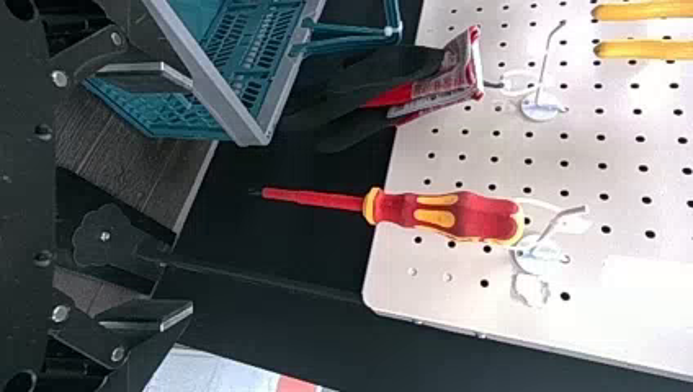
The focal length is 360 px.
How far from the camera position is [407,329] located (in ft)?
1.049

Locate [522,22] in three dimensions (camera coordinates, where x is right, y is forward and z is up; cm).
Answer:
(19.1, 39.5, 19.4)

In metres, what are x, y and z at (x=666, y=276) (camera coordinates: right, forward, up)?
(0.230, 0.258, -0.061)

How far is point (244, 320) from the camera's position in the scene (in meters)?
0.366

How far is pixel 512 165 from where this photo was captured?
1.063ft

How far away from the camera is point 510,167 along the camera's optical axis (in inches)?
12.74

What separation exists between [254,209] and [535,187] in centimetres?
29.6

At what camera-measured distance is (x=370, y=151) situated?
1.344ft

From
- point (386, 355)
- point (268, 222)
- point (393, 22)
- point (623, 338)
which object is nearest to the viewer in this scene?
point (623, 338)

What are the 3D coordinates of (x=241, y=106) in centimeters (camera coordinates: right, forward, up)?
(-9.6, 30.8, 7.6)

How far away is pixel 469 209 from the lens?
8.50 inches

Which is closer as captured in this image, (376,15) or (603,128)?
(603,128)

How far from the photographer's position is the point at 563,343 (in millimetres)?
256

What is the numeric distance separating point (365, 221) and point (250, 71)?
0.695ft

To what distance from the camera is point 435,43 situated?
0.412 meters

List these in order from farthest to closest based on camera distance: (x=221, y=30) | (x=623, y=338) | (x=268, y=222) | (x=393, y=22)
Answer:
1. (x=221, y=30)
2. (x=268, y=222)
3. (x=393, y=22)
4. (x=623, y=338)

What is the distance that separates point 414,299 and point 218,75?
0.240 meters

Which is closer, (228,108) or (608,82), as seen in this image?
(228,108)

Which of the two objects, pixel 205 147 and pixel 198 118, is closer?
pixel 198 118

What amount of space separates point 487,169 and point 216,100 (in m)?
0.248

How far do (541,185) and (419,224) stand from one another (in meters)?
0.149

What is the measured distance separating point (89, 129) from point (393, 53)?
30.9 centimetres

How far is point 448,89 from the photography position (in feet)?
0.971
